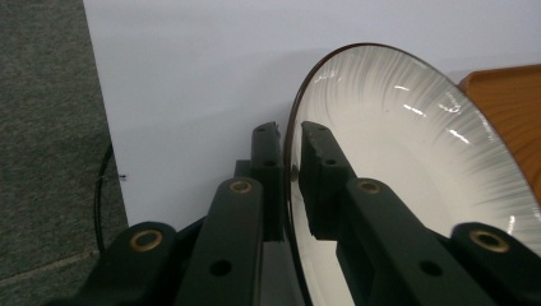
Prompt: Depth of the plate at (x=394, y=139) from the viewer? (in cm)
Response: 16.8 cm

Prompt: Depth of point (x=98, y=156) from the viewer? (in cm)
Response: 68.0 cm

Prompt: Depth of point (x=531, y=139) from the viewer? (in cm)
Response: 23.9 cm

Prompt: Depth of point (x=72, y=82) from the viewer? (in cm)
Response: 71.3 cm

